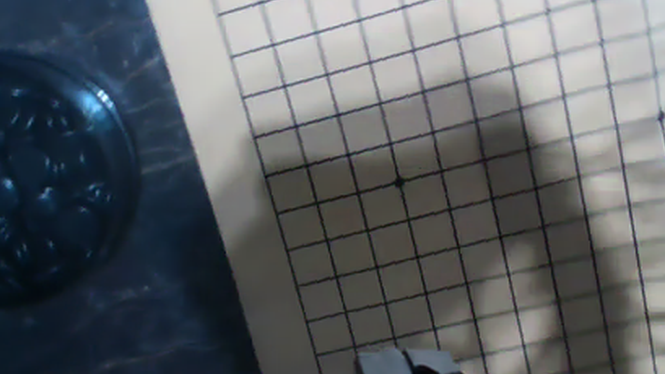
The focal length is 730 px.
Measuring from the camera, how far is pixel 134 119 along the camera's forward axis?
0.40 metres

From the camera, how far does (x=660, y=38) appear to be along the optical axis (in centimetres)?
40.2

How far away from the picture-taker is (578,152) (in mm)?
413

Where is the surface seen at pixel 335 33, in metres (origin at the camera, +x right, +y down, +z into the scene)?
(0.002, -0.081, 0.392)

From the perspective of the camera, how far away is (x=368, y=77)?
39.8cm

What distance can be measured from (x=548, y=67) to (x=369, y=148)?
4.04 inches

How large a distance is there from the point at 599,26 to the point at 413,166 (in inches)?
4.67

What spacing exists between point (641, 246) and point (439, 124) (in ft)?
0.44

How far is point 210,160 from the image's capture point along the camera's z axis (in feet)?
1.32

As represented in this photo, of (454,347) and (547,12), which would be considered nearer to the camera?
(547,12)

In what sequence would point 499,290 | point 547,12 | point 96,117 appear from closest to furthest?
point 96,117, point 547,12, point 499,290

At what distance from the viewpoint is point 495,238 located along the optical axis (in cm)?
42.2

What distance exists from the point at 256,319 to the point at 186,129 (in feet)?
0.39

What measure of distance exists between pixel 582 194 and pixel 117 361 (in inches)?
11.15

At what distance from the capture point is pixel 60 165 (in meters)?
0.36

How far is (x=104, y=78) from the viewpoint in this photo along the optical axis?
0.39 m

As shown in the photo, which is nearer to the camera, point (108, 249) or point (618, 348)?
point (108, 249)

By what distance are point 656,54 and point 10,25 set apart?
340mm

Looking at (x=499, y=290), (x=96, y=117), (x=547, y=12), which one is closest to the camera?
(x=96, y=117)

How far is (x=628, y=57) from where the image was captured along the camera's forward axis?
40.3cm

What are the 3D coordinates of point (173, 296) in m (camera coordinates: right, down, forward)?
(-0.092, 0.064, 0.420)

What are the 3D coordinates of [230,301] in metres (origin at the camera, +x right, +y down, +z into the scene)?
(-0.059, 0.067, 0.423)

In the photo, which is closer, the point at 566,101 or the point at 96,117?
the point at 96,117
